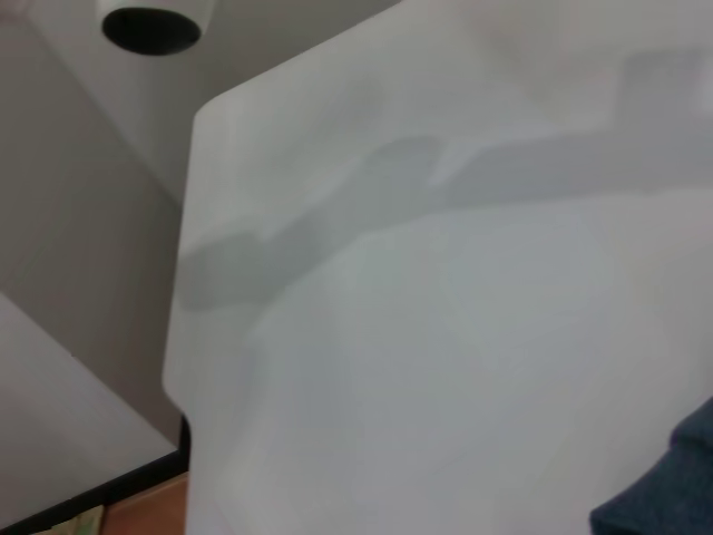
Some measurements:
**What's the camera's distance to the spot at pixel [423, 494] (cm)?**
26.9 centimetres

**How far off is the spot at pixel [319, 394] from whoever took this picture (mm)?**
334 millimetres

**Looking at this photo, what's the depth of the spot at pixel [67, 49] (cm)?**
129.8 centimetres

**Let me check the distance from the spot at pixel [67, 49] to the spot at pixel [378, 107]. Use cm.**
103.6 centimetres

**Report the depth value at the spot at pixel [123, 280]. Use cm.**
130.9 centimetres

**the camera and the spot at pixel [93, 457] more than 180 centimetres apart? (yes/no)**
No

